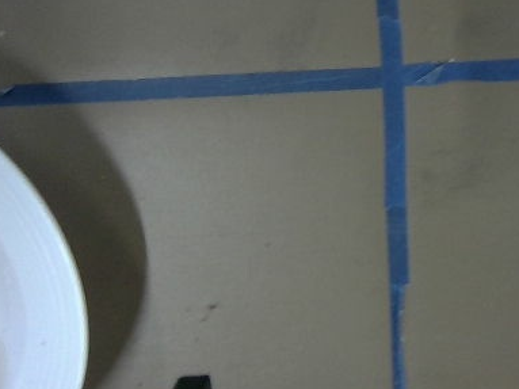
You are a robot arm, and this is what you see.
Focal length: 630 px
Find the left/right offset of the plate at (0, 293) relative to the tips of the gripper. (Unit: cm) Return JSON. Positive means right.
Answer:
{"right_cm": -18.1}
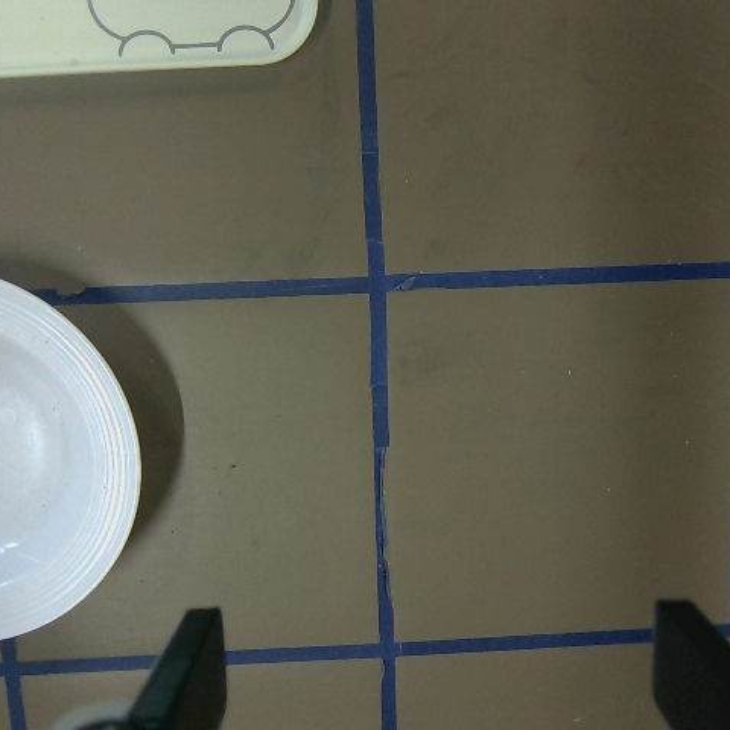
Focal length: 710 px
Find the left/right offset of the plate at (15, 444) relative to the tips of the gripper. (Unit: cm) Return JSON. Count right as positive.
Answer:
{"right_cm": -23.5}
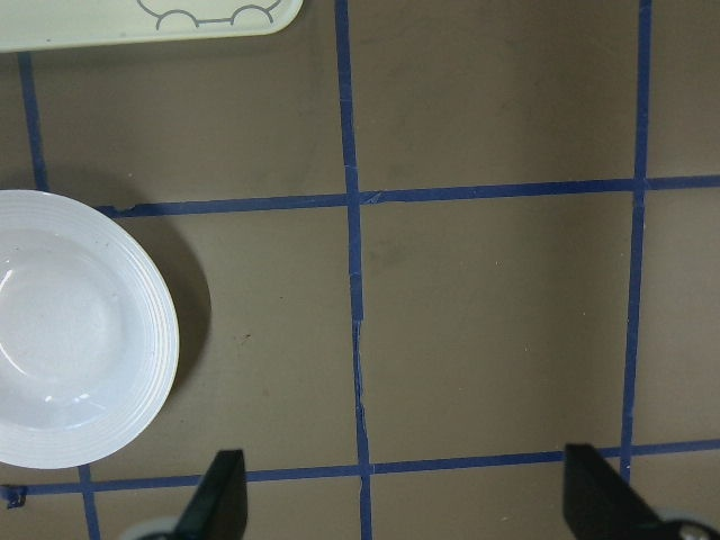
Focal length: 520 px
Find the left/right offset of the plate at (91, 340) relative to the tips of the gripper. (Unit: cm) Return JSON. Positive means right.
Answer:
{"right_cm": -23.6}
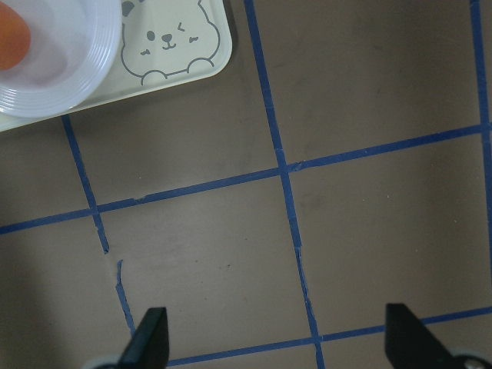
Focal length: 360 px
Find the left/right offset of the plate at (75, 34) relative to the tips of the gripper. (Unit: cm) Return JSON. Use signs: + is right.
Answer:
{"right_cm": -20.8}
